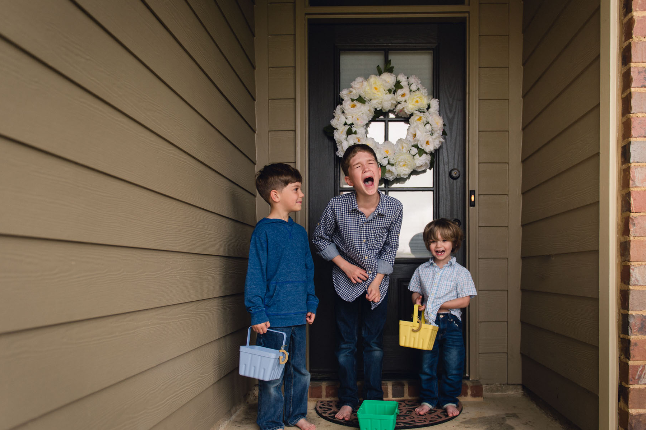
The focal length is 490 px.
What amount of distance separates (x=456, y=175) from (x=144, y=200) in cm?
196

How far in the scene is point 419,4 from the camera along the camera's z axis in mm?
2965

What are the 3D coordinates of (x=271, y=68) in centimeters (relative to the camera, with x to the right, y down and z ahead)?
(-31, -89, 299)

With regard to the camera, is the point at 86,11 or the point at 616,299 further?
the point at 616,299

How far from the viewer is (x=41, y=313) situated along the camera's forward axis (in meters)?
1.07

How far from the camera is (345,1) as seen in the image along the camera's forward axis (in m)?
2.99

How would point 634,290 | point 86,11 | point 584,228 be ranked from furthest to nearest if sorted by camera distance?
point 584,228, point 634,290, point 86,11

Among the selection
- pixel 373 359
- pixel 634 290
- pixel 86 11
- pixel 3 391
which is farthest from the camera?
pixel 373 359

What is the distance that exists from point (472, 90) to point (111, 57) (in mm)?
2160

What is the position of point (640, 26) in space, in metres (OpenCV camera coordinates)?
(1.12, -0.67, 1.71)

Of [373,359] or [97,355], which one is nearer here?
[97,355]

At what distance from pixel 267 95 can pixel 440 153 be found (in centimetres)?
111

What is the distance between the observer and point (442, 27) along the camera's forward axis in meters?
3.01

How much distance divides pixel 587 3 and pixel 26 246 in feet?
7.37

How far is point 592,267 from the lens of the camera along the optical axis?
199 centimetres

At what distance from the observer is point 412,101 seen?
2.89 m

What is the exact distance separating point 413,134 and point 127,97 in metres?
1.82

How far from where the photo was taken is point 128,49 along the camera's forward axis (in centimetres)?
147

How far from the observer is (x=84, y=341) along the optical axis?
122cm

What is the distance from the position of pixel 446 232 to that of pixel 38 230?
1925 millimetres

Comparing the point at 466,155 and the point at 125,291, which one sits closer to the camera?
the point at 125,291

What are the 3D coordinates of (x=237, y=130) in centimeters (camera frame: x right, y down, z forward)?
(-45, -44, 258)

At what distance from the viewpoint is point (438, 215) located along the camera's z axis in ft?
9.71
